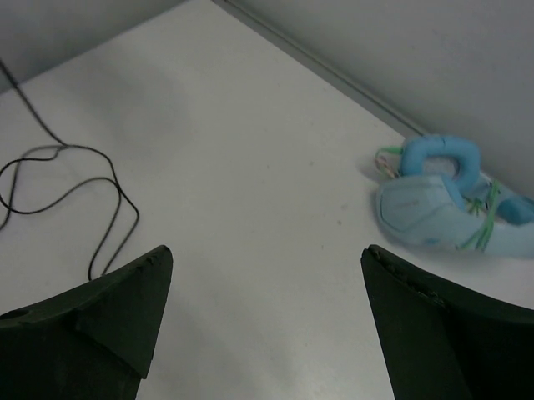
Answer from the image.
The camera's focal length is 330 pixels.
(1) Identify whether the light-blue headset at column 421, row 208 is left or right of the gripper in the image.
Solution: right
(2) How far does the camera sit from the light-blue headset (meters)? Just the number.
Solution: 0.397
